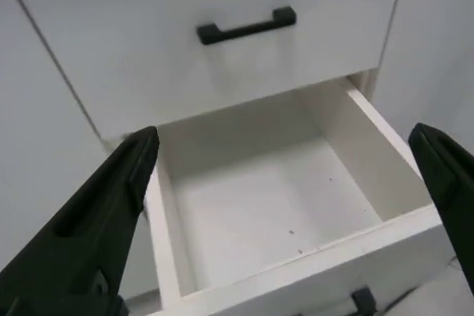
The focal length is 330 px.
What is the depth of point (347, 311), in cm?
41.7
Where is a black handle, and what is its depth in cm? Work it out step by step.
Location: (210, 35)
Opposite edges: (199, 36), (296, 14)
Apparent size = √((296 − 199)² + (36 − 14)²) = 99 px
Real size ≈ 10.6 cm
Depth = focal length × real size / apparent size = 330 × 10.6 / 99 = 35.3 cm
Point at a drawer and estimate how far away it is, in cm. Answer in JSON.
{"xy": [117, 18], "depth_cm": 31.3}
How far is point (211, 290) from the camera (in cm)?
29.2
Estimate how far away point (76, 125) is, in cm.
37.0
